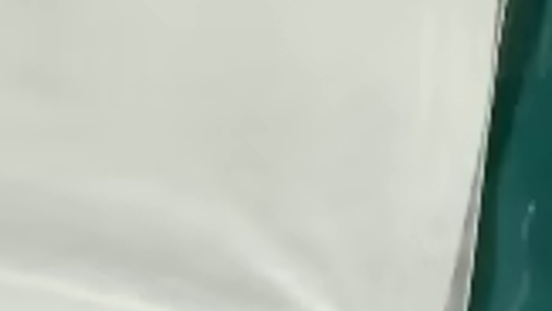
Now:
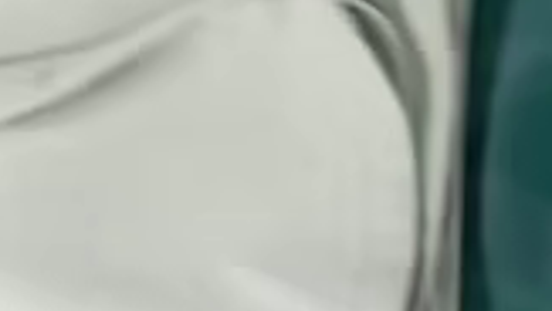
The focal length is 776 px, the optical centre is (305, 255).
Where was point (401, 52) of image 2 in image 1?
moved
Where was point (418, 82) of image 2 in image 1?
moved
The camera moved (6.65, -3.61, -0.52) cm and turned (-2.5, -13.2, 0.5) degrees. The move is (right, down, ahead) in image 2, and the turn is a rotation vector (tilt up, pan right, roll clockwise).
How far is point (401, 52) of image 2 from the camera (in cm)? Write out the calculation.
In image 1: it moved, so can't triangulate
Depth by eye ≈ 20.2 cm
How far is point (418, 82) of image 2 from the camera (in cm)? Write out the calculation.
In image 1: it moved, so can't triangulate
Depth by eye ≈ 20.3 cm
